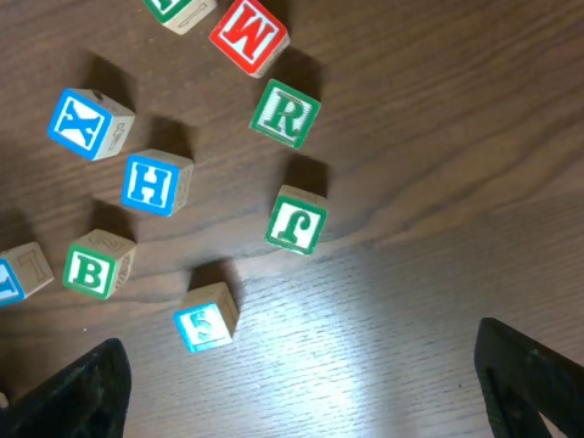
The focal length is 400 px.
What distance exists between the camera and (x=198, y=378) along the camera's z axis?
295 millimetres

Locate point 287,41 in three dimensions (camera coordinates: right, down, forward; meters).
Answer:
(-0.002, -0.097, 0.216)

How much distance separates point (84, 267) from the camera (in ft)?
0.789

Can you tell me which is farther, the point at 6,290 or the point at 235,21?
the point at 6,290

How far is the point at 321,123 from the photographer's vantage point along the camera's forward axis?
0.241 metres

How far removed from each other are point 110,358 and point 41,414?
0.023 meters

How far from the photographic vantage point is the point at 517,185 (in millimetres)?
247

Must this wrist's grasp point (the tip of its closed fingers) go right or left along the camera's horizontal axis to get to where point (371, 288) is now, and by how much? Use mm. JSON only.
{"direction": "right", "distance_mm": 55}

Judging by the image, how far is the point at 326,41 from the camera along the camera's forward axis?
229 millimetres

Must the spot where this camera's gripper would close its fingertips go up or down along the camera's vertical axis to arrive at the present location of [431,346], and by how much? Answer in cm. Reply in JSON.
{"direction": "down", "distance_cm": 5.5}

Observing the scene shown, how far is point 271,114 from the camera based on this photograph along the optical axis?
21.2 centimetres

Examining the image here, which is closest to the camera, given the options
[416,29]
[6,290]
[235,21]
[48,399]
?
[48,399]

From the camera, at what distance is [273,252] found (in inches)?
10.43

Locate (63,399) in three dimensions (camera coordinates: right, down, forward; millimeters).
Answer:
(-41, 32, 70)

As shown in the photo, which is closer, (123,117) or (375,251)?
(123,117)

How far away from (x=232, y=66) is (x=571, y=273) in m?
0.255

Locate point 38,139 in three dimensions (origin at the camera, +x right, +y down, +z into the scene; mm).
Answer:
(-163, -51, 251)

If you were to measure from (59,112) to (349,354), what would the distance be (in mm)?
241

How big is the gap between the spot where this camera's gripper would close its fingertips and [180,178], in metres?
0.158

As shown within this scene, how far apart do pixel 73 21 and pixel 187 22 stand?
0.073 m

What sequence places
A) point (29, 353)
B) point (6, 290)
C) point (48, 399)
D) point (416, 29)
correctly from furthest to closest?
point (29, 353) → point (6, 290) → point (416, 29) → point (48, 399)

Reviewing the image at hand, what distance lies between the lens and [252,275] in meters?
0.270

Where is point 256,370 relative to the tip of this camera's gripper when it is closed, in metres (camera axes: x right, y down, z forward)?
(-0.026, 0.077, 0.195)

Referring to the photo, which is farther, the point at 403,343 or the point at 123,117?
the point at 403,343

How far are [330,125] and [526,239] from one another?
0.482 ft

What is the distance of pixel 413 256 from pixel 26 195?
26.1cm

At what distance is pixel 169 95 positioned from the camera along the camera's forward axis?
0.240m
